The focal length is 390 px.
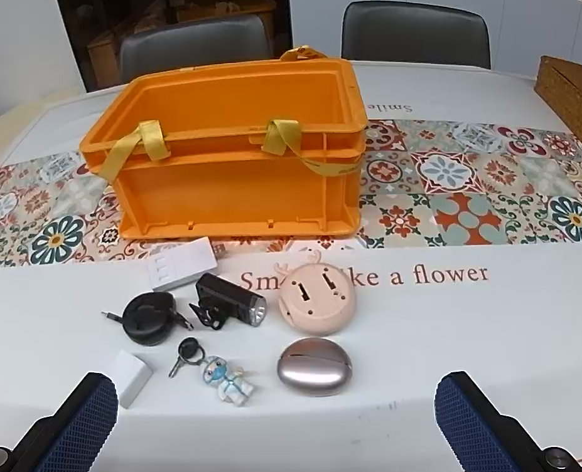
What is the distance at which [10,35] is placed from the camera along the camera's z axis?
1350mm

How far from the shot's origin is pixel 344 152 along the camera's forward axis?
1.184 feet

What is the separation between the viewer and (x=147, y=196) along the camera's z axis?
418 millimetres

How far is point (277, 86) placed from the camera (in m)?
0.486

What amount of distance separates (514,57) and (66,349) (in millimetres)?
1637

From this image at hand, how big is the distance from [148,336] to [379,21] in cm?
85.2

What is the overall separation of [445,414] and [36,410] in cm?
39.0

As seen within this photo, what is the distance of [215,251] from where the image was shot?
1.411ft

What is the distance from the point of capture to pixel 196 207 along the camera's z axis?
0.431 metres

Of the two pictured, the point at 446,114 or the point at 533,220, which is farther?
the point at 446,114

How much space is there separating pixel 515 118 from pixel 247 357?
674 millimetres

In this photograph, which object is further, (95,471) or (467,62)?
(467,62)

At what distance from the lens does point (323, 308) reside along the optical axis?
342mm

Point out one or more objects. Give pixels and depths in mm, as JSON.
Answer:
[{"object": "pink round case", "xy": [317, 298], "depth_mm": 348}, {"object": "bike light", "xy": [229, 306], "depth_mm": 361}, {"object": "smooth metal pebble", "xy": [316, 374], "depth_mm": 306}]

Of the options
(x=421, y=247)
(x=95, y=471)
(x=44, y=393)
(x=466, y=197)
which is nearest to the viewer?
(x=95, y=471)

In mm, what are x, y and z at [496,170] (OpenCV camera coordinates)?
(314, -106, 530)

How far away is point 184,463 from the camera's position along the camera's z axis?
10.86 inches

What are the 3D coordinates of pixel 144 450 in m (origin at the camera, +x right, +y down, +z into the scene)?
(-0.127, 0.186, 0.283)
